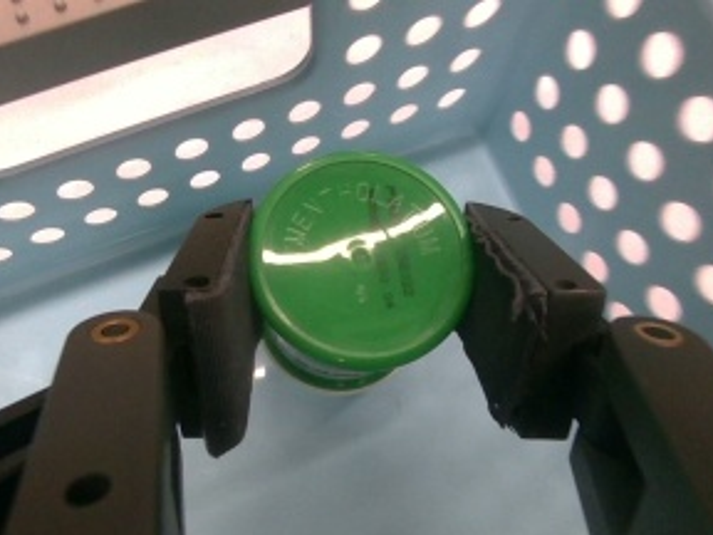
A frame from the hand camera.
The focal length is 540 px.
From which side should air be blown at the light-blue perforated basket seen at (602,149) to move it toward the photo's middle, left or right?
Answer: Right.
Would the light-blue perforated basket seen at (602,149) be on the left or right hand side of a person looking over the camera's shoulder?
Answer: Right.
